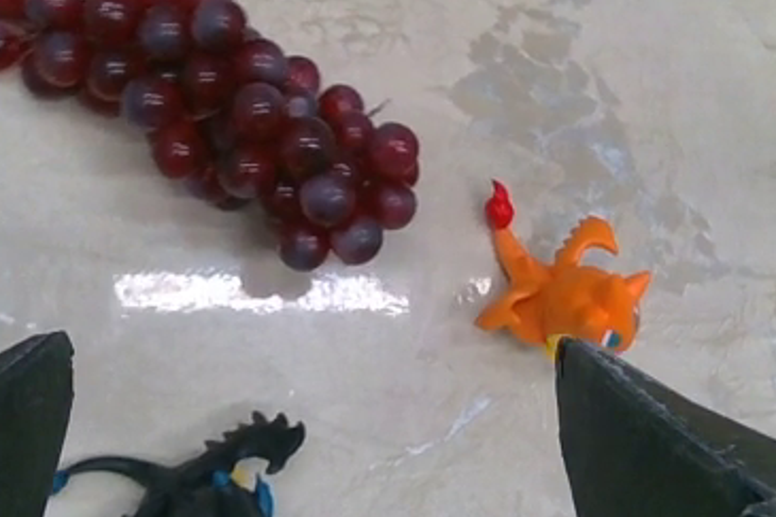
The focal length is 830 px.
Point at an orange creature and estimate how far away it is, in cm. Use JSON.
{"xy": [562, 298], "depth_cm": 34.0}
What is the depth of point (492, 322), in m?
0.354
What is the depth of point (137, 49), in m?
0.304
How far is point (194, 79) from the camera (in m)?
0.298
